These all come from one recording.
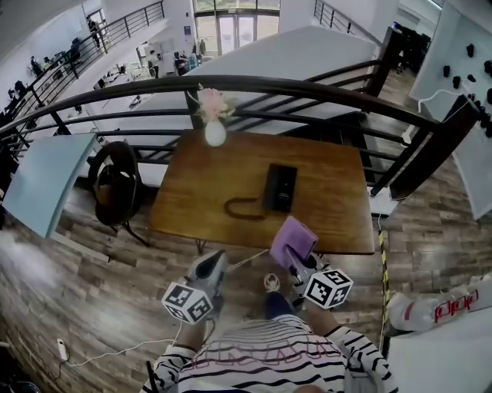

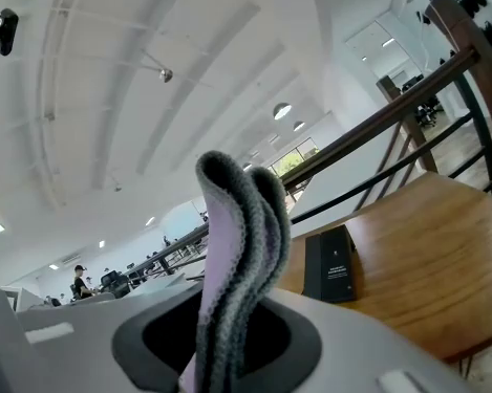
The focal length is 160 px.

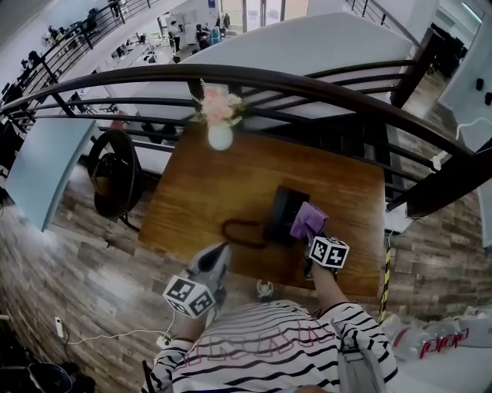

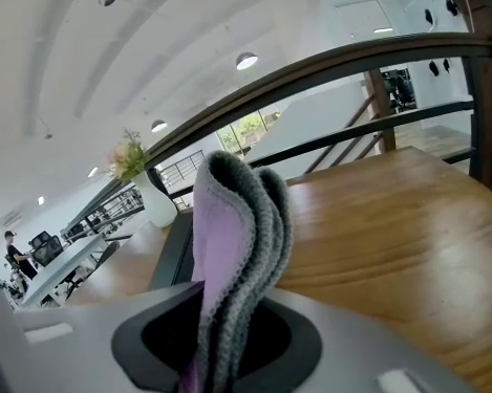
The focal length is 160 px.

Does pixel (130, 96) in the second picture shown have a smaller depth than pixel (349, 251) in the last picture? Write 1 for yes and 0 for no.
0

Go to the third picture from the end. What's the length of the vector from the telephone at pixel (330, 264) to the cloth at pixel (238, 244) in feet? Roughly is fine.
2

